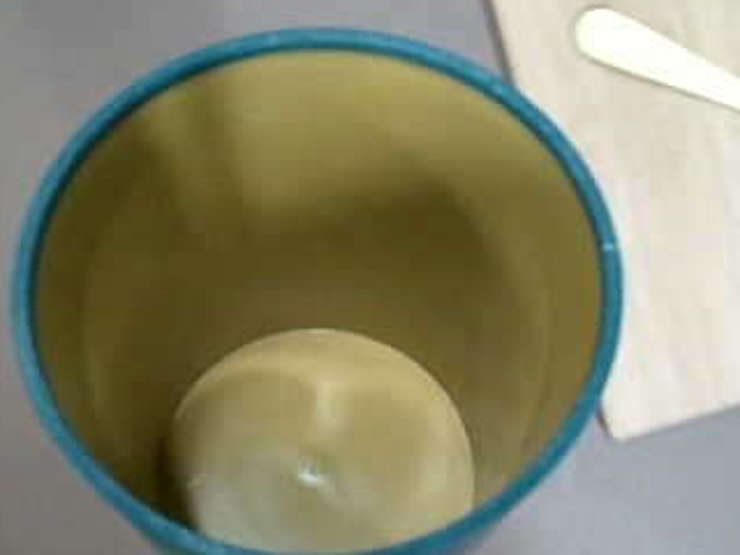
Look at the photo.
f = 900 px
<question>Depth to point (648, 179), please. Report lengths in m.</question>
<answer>0.476 m.</answer>
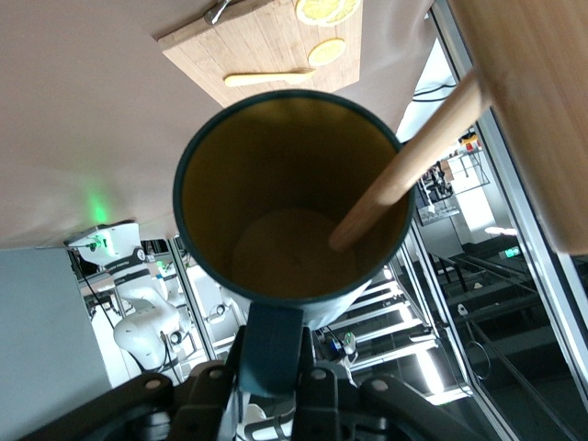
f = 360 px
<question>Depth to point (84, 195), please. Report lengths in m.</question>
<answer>0.782 m.</answer>
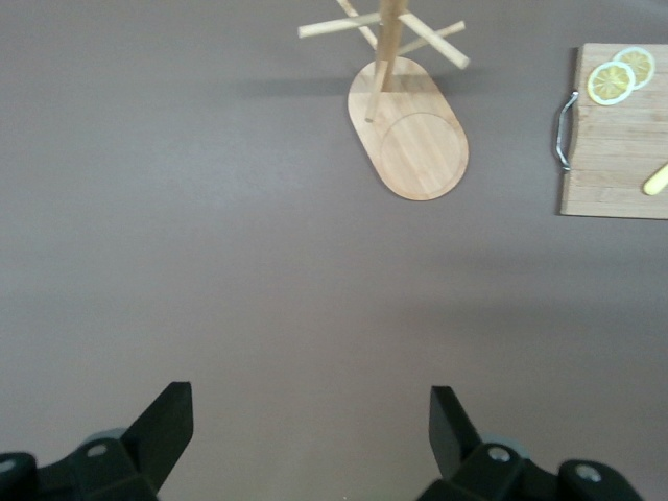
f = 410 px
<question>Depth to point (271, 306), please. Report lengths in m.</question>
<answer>0.646 m.</answer>
